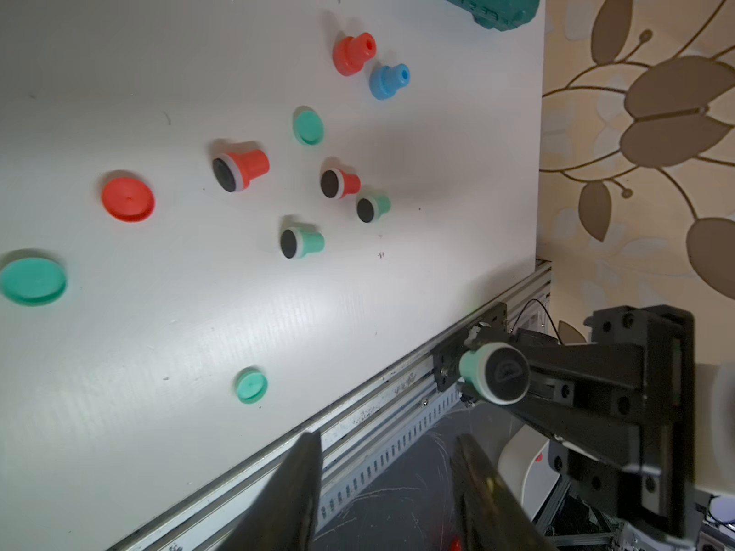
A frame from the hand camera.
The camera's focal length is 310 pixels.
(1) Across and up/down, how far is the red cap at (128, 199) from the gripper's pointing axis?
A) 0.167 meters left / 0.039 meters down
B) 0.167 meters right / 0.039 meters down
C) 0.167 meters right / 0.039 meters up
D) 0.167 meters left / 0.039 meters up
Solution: D
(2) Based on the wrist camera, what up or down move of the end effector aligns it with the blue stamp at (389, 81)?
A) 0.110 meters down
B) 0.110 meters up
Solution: B
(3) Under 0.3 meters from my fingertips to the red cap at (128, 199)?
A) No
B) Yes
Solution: B
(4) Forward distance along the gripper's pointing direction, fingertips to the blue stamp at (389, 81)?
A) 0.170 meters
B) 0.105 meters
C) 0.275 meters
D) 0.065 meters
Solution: C
